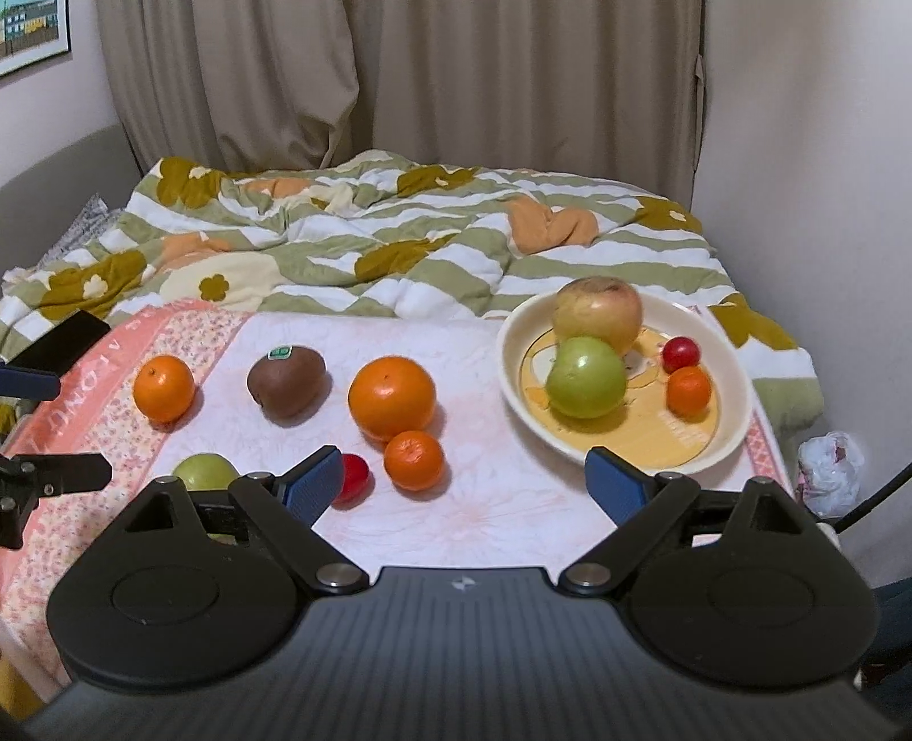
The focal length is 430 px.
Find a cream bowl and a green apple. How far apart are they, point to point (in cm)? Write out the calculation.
Cream bowl: pixel (736, 399), depth ≈ 27.2 cm
Green apple: pixel (586, 377), depth ≈ 26.3 cm
Offset in the image plane ≈ 13.0 cm
Depth offset = 27.2 - 26.3 = 0.9 cm
Total distance = √(offset in the image plane² + depth offset²) = √(13.0² + 0.9²) = 13.0 cm
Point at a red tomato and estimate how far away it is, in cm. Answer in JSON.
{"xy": [680, 354], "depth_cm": 30.7}
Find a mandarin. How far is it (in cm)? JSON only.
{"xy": [688, 391], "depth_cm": 27.4}
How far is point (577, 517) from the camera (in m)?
0.238
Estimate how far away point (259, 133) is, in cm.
120.6
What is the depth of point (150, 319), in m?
0.398
